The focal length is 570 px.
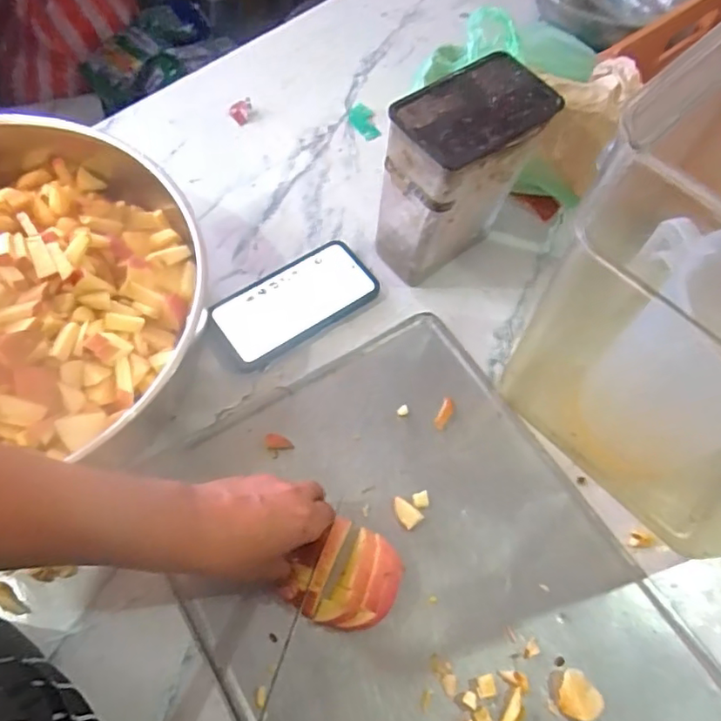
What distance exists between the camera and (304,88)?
732 mm

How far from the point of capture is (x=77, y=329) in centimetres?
46.4

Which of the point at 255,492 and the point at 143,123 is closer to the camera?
the point at 255,492

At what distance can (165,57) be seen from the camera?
1.558m

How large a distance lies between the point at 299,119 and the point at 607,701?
67.1 cm

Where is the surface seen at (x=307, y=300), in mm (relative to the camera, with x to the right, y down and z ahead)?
(-53, -61, 581)

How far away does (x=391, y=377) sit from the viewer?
0.555 metres

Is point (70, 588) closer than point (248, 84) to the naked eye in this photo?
Yes

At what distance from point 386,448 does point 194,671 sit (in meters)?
0.233

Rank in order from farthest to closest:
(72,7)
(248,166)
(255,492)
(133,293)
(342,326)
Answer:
(72,7)
(248,166)
(342,326)
(133,293)
(255,492)

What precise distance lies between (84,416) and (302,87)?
0.507 metres

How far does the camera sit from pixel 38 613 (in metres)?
0.442

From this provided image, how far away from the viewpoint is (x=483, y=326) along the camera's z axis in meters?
0.589

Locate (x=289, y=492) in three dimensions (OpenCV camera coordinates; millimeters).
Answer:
(-49, 91, 395)

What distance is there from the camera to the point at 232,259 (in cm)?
61.9

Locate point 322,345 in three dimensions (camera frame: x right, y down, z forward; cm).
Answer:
(-3.7, -1.5, 56.3)

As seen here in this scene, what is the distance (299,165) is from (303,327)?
226mm

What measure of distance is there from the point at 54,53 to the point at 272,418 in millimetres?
1429

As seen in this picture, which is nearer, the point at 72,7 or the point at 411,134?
the point at 411,134

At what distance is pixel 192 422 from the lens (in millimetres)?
521

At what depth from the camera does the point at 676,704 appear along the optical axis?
443 mm

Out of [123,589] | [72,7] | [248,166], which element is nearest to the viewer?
[123,589]

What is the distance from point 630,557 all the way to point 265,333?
1.265ft
